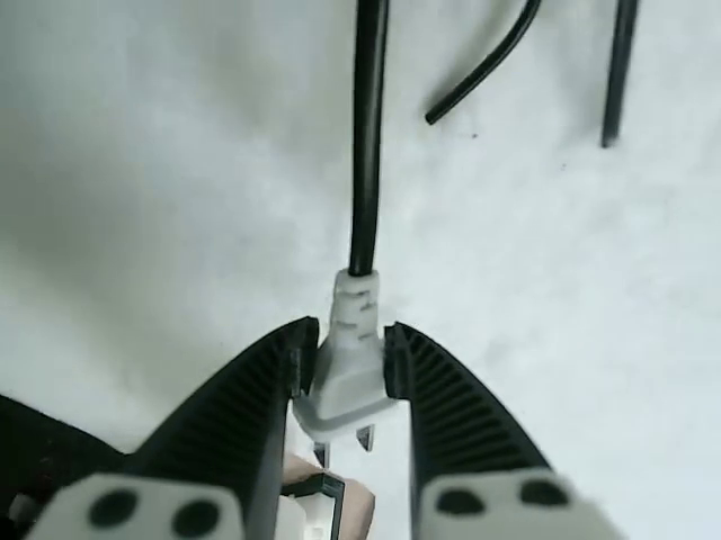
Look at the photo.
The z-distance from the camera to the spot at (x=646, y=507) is 0.235 m.
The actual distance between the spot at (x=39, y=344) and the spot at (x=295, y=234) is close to 0.121 m.
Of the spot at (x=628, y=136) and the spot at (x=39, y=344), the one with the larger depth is the spot at (x=39, y=344).
